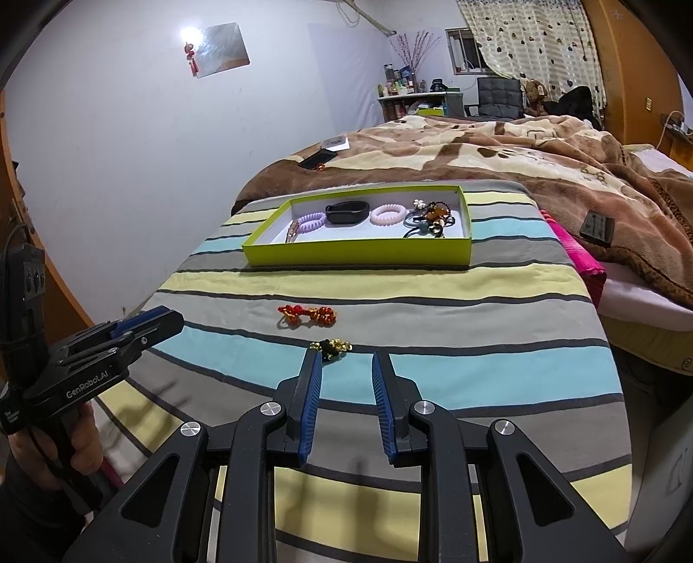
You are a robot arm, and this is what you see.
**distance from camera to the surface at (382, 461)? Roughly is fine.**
Somewhere near 0.13m.

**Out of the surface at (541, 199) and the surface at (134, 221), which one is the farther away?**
That would be the surface at (134, 221).

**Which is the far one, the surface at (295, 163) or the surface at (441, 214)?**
The more distant is the surface at (295, 163).

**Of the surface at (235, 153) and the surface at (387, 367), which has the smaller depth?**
Going with the surface at (387, 367).

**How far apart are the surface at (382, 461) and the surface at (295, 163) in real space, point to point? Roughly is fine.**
I get 1.01m.

